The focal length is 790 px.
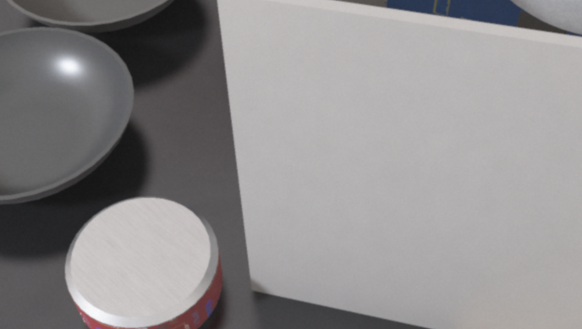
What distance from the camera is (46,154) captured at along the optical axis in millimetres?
518

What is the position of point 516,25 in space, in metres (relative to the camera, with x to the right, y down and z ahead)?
(0.152, -0.094, 0.533)

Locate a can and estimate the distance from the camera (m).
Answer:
(145, 272), 0.426 m

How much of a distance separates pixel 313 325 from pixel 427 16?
224mm

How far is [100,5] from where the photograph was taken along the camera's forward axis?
23.95 inches

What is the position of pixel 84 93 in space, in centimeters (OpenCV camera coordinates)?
(-14.4, -4.9, 54.6)

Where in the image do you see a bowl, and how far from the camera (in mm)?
(24, 114), 540 mm

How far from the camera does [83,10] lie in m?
0.605

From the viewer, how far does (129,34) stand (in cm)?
59.4

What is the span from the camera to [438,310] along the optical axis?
42.3 cm

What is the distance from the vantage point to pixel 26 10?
572mm

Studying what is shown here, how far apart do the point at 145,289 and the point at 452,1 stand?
0.289 m

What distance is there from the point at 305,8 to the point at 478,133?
0.280ft

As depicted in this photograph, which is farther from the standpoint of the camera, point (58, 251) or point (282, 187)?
point (58, 251)

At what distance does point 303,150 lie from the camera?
1.127 ft

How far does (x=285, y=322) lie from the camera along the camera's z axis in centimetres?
44.4

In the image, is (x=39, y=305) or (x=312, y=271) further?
(x=39, y=305)

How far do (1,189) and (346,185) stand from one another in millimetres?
252
